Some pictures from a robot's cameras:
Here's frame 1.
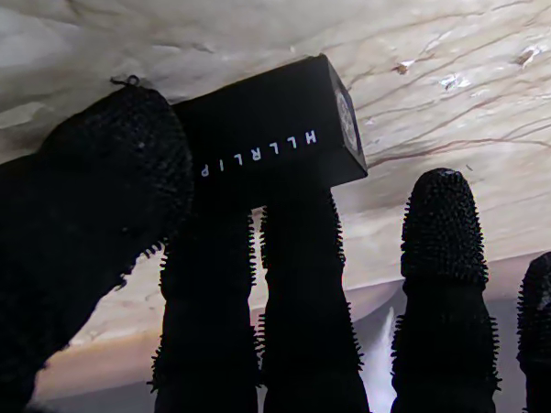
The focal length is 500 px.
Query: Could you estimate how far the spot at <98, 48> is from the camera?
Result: 7.7cm
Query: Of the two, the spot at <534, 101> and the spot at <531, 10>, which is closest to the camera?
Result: The spot at <531, 10>
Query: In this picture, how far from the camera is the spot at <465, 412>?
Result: 9.8cm
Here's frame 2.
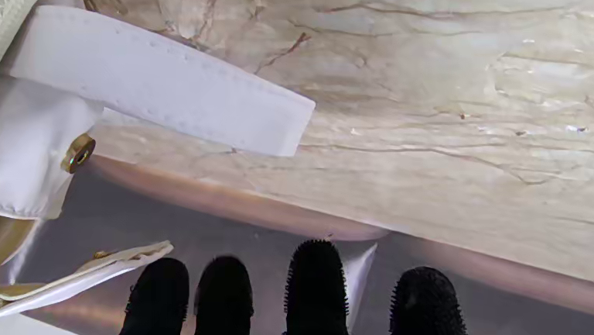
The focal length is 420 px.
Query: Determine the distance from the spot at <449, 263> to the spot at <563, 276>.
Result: 9.6cm
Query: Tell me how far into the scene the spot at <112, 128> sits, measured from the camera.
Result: 40.3cm
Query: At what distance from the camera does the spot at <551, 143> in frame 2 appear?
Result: 21.5cm
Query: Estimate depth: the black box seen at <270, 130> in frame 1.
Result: 9.4cm
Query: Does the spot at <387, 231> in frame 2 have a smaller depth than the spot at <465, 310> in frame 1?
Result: No
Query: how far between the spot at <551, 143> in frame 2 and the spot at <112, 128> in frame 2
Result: 35.0cm
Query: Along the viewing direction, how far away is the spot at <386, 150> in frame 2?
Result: 27.0cm
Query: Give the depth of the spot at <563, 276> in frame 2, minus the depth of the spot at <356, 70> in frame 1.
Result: 34.4cm
